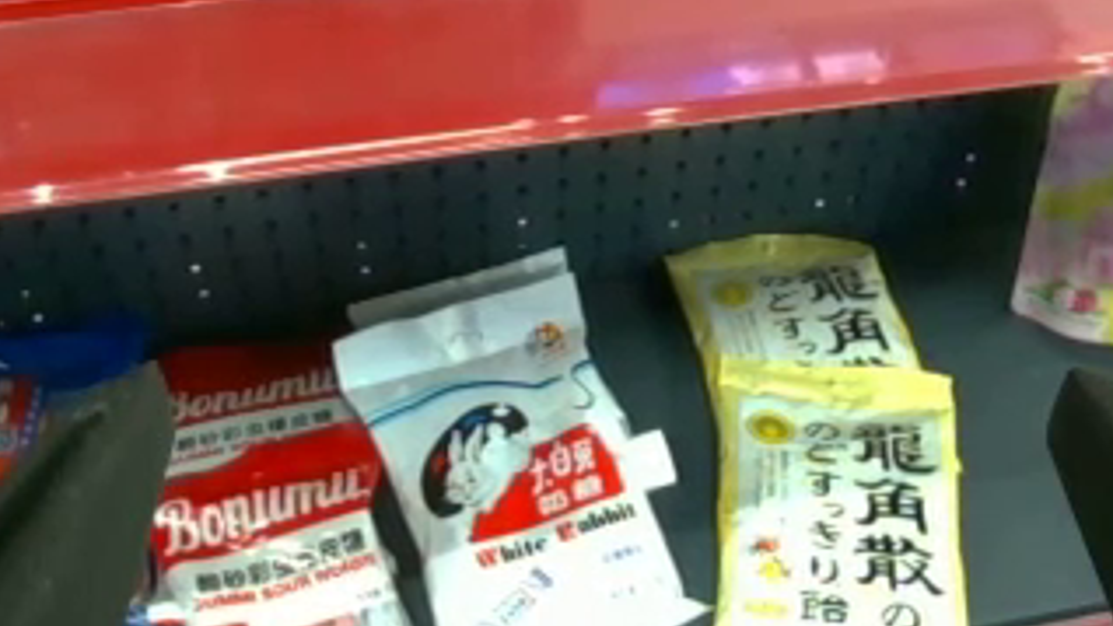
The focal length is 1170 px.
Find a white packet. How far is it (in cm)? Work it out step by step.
Location: (477, 393)
Edges: (412, 529), (624, 446)
Size in the image = sqrt((624 - 412)^2 + (529 - 446)^2) = 228 px
Actual size: about 11.8 cm
Depth = focal length * actual size / size in the image = 1170 * 11.8 / 228 = 60.6 cm
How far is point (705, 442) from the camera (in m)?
0.658
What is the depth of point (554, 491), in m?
0.601
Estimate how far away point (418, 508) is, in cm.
59.4
